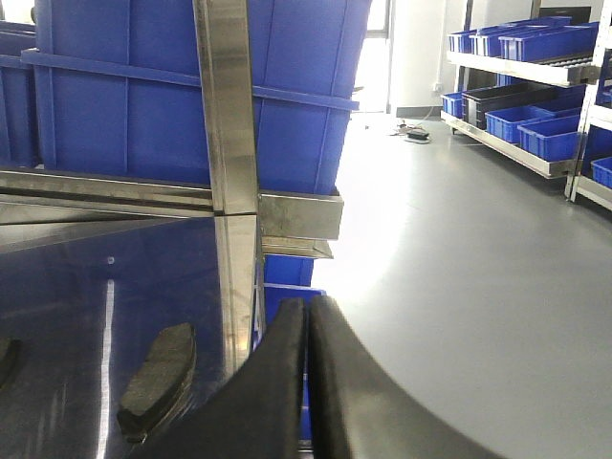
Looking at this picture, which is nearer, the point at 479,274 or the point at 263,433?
the point at 263,433

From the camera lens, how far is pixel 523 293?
210.0cm

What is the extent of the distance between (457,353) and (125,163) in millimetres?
1435

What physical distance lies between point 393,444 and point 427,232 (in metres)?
2.70

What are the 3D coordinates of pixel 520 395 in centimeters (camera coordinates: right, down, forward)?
(69.5, 58.3, 154.4)

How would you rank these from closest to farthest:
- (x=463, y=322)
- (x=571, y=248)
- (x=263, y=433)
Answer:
1. (x=263, y=433)
2. (x=463, y=322)
3. (x=571, y=248)

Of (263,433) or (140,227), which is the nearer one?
(263,433)

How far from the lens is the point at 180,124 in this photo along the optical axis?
0.70m

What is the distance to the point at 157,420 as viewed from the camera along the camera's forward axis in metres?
0.32

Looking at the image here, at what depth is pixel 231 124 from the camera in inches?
24.48

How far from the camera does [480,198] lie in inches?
123.45

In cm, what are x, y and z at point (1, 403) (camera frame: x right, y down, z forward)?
(-21.6, 13.4, 33.8)

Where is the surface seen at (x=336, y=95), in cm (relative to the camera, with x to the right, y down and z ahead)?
(4.6, -18.2, 71.4)

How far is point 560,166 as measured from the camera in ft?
10.15

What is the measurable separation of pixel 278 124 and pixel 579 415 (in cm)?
137.4

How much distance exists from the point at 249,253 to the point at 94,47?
37.1 centimetres

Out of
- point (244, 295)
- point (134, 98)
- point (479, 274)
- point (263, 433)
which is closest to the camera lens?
point (263, 433)

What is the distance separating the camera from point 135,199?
70.1cm

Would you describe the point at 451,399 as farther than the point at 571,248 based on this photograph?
No

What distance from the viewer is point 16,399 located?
34.2 cm

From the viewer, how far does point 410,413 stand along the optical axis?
0.07 meters

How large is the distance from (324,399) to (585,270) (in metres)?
2.57

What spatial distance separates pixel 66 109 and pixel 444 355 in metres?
1.50
